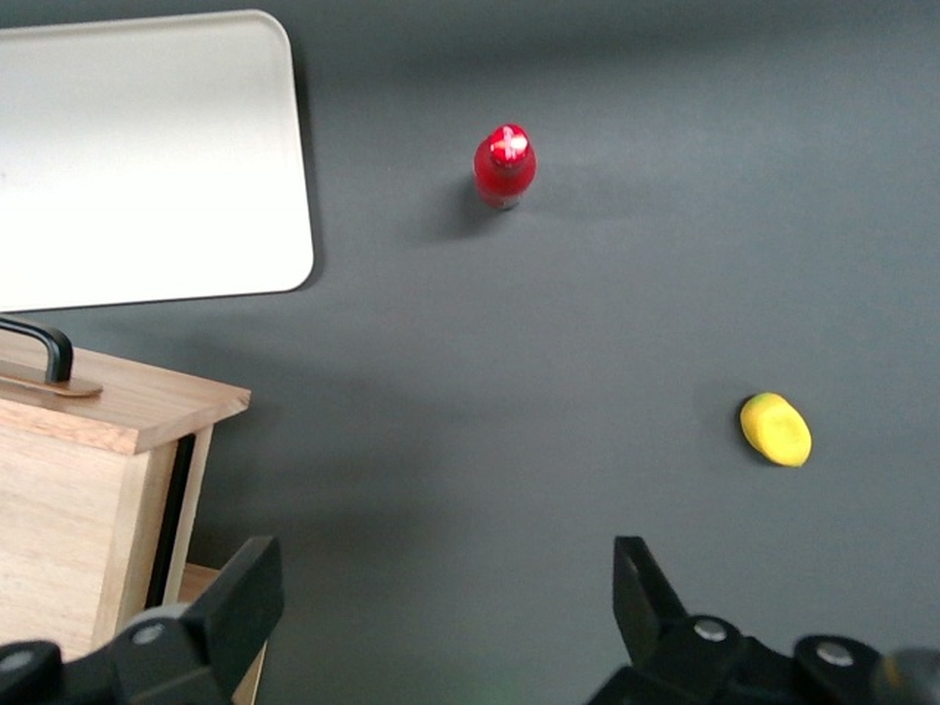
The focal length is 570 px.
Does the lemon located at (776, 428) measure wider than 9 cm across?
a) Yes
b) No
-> b
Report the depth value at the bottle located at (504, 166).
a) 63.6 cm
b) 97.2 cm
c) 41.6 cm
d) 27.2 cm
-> c
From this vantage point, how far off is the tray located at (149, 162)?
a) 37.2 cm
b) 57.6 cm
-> b
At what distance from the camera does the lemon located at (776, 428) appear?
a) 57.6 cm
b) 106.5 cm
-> a
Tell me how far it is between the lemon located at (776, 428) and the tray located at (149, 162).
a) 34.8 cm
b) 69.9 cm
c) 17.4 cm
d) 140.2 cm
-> b
